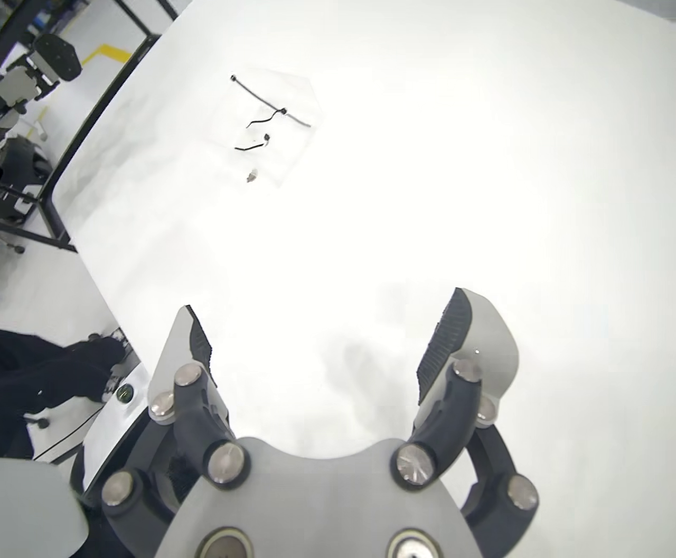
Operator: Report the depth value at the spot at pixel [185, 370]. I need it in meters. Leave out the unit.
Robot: 0.084
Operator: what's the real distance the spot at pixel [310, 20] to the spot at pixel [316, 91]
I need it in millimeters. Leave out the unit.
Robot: 128
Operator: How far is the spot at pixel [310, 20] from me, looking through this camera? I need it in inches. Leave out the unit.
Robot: 12.0
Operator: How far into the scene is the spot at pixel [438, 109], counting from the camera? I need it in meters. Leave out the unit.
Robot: 0.222
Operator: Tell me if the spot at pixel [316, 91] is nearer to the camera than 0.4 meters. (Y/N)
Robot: Y
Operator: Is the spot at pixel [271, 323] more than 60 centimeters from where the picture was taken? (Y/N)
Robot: N
